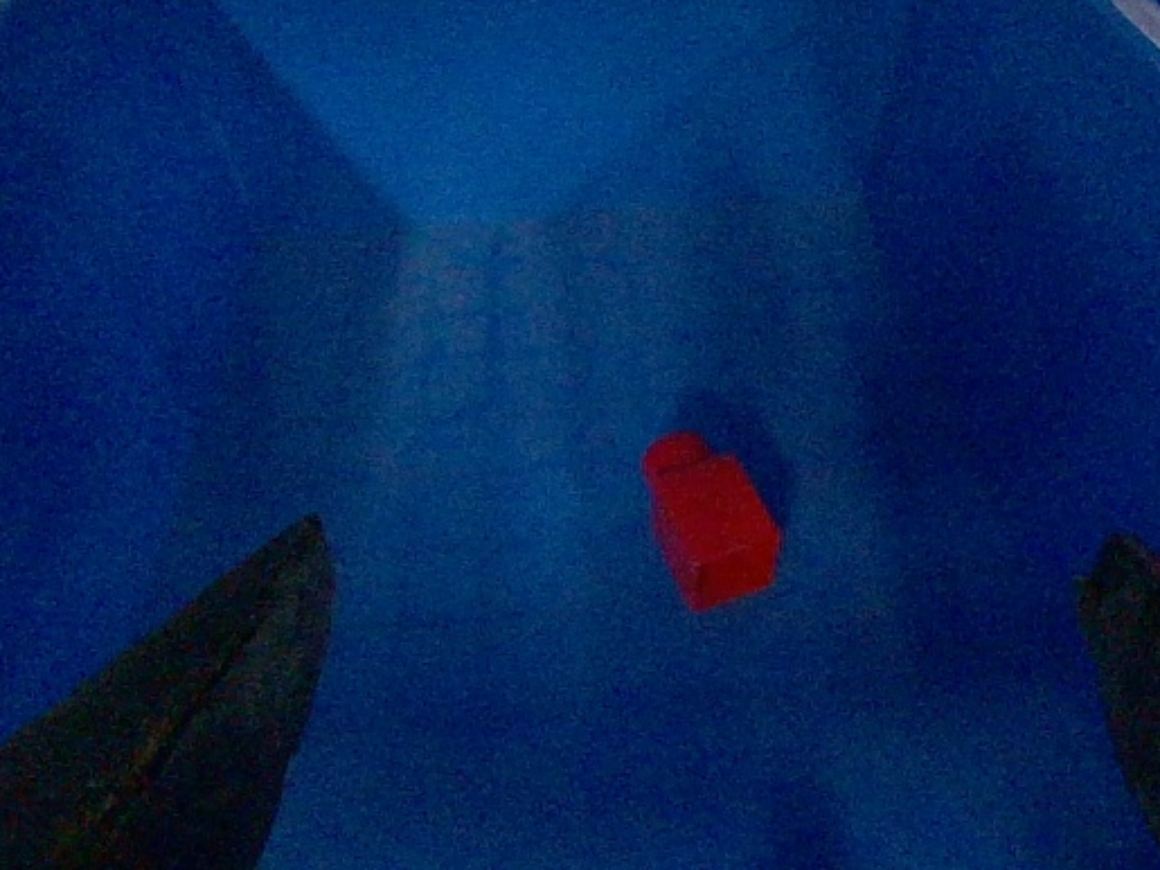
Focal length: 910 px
Query: The block length?
Result: approx. 63 mm
Query: is the block over 20 mm wide
Reply YES or NO.
Result: YES
Query: Range to the block?
Result: approx. 301 mm
